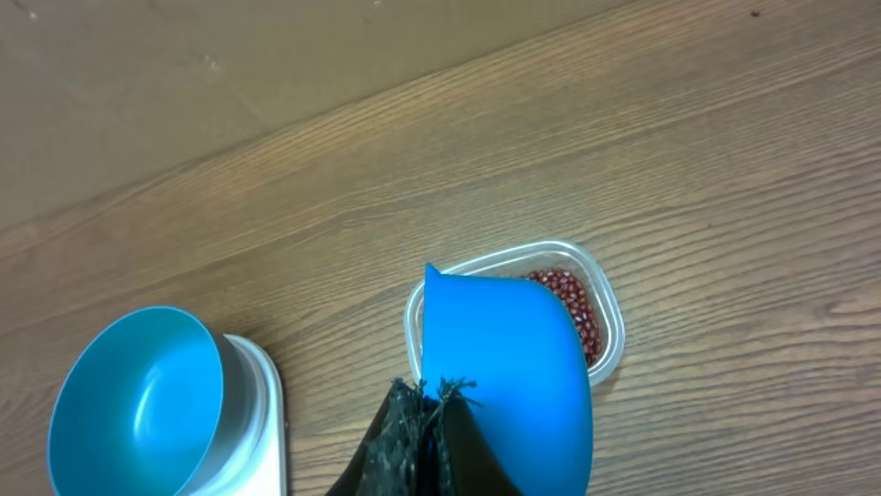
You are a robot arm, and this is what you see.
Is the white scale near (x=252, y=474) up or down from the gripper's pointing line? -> down
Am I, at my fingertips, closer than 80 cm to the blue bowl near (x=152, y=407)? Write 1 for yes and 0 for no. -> 1
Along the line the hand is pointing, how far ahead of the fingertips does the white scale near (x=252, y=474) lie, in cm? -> 20.1
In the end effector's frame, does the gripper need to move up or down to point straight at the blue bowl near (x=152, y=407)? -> down
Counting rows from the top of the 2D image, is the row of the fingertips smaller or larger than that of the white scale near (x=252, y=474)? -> smaller
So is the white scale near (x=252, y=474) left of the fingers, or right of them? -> left
